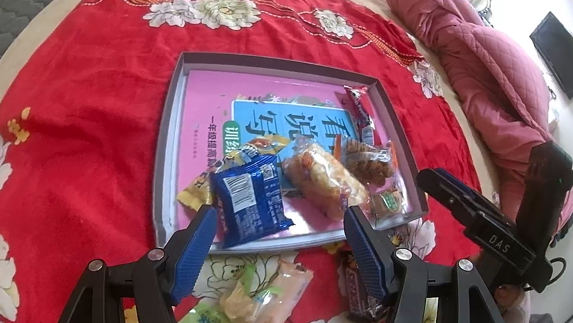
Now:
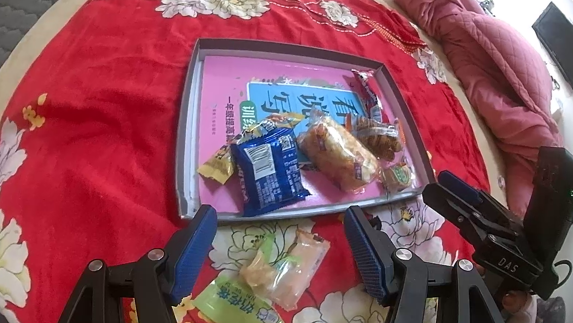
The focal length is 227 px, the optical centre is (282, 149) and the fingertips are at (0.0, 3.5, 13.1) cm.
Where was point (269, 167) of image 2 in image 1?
[249, 198]
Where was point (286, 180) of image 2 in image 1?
[268, 211]
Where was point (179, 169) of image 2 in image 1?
[157, 197]
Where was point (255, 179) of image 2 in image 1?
[235, 212]
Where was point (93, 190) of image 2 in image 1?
[74, 214]
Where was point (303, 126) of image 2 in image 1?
[288, 150]
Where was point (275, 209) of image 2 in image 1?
[256, 239]
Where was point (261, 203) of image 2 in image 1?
[241, 234]
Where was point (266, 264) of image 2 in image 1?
[246, 296]
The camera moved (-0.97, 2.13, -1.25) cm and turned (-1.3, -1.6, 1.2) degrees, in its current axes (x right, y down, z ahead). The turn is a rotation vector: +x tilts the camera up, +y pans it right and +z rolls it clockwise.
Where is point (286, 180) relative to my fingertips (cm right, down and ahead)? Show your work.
In image 1: (268, 211)
Lens distortion: small
Corrected for the turn = (268, 211) rotated by (1.3, 1.6, -1.2) degrees = (276, 206)
Parallax in y = 206 − 180 = 26 px
Pixels from centre = 206 − 149 = 57 px
Depth = (focal length × move down − pixels from centre × move ahead) ÷ parallax = (227 × 2.13 − 57 × (-1.25)) ÷ 26 = (483.51 − (-71.25)) ÷ 26 = 554.76 ÷ 26 = 21.3 cm
Right of the camera = (x − centre x) × depth ÷ focal length = (286 − 282) × 21.3 ÷ 227 = 0.4 cm
Down from the camera = (y − centre y) × depth ÷ focal length = (180 − 149) × 21.3 ÷ 227 = 2.9 cm
Offset = (right, down, depth) − fingertips = (0.4, 2.9, 21.3) − (0.0, 3.5, 13.1) = (0.4, -0.6, 8.2) cm
Between the fingers? no
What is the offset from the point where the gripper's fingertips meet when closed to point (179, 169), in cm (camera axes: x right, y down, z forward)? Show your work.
In image 1: (157, 197)
Lens distortion: too large to triangulate
Depth by eye ≈ 18.2 cm
Right of the camera ≈ -8.9 cm
Down from the camera ≈ 1.8 cm
Offset = (right, down, depth) − fingertips = (-8.9, 1.8, 18.2) − (0.0, 3.5, 13.1) = (-8.9, -1.7, 5.1) cm
Between the fingers? no
